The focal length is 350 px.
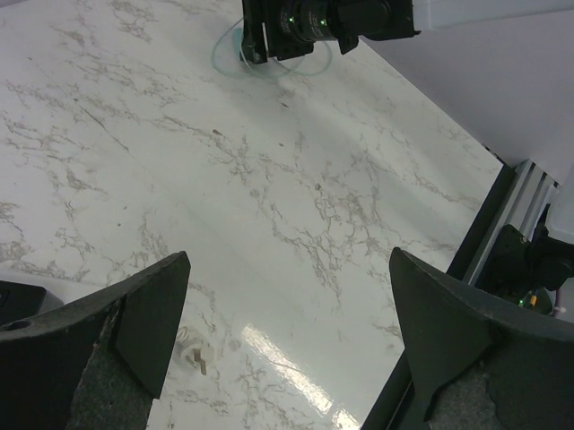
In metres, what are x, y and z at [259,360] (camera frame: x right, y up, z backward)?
(-0.036, -0.160, -0.386)

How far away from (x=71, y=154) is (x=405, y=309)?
1.418ft

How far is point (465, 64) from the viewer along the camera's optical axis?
26.65 inches

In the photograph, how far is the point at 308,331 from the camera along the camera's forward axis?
1.373 ft

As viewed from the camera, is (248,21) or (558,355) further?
(248,21)

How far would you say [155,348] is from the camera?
0.11m

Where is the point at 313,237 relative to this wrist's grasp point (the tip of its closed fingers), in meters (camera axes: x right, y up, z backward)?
(0.030, -0.011, -0.326)

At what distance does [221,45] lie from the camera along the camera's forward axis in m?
0.57

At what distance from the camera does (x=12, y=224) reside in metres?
0.36

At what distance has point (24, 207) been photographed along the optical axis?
37.4cm

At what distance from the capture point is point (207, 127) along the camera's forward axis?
0.49 meters

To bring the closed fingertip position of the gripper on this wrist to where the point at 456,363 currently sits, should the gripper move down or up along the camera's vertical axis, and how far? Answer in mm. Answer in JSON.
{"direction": "down", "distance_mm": 20}

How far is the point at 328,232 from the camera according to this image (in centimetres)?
48.6

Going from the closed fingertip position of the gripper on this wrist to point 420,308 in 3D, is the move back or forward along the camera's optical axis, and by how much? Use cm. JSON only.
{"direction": "back", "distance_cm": 3.4}

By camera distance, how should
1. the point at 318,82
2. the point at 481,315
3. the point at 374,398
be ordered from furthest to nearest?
1. the point at 318,82
2. the point at 374,398
3. the point at 481,315

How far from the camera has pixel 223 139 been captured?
0.49 m

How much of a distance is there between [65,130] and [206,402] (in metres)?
0.36

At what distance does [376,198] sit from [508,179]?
1.073 ft

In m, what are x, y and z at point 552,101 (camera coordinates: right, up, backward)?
(0.475, 0.209, -0.634)

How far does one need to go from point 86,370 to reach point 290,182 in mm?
434

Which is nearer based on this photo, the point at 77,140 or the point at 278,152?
the point at 77,140

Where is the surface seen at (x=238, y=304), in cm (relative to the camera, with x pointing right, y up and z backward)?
(-6.2, -10.2, -40.5)

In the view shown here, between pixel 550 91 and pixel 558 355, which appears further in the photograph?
pixel 550 91

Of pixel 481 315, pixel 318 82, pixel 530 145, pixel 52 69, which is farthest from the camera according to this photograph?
pixel 530 145

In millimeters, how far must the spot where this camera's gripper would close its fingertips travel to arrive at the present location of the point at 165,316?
53

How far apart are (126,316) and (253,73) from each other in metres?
0.54

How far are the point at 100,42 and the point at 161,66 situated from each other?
89 mm
